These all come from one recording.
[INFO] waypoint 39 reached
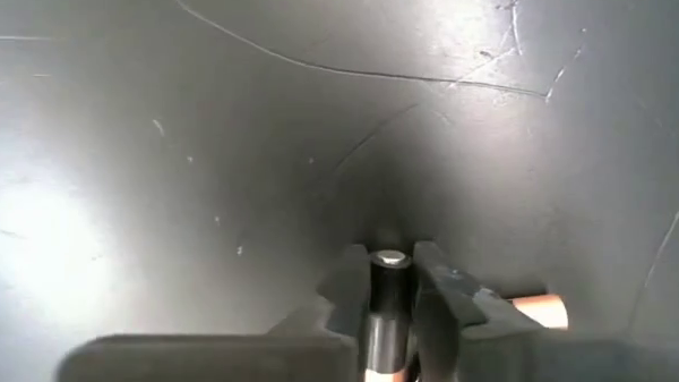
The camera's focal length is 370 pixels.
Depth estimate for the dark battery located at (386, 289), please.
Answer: approximately 3.5 inches
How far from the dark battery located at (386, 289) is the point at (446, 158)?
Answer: approximately 1.4 inches
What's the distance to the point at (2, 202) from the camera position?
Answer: approximately 4.3 inches
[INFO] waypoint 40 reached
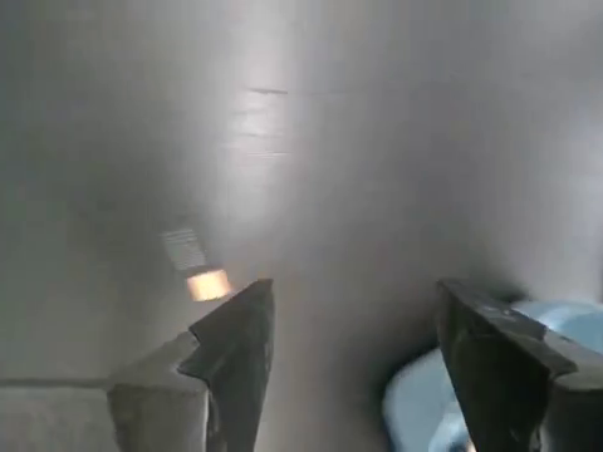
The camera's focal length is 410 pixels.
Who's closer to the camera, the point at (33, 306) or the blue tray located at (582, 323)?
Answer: the point at (33, 306)
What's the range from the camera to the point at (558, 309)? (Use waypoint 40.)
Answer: approximately 9.5 inches
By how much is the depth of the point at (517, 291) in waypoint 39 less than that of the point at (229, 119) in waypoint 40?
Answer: 3.9 inches
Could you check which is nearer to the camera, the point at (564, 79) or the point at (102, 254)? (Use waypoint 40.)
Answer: the point at (102, 254)
